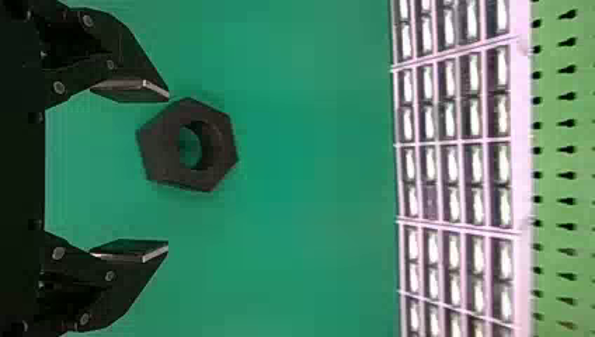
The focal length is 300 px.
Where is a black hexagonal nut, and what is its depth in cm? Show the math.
Location: (187, 114)
Edges: (142, 156), (233, 137)
Span in the image = √((233 − 142)² + (156 − 137)²) = 93 px
Real span ≈ 9.0 cm
Depth = focal length × real span ÷ span in the image = 300 × 9.0 ÷ 93 = 29.0 cm
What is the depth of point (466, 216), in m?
0.572
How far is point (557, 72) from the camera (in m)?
0.573
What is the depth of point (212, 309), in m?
0.369
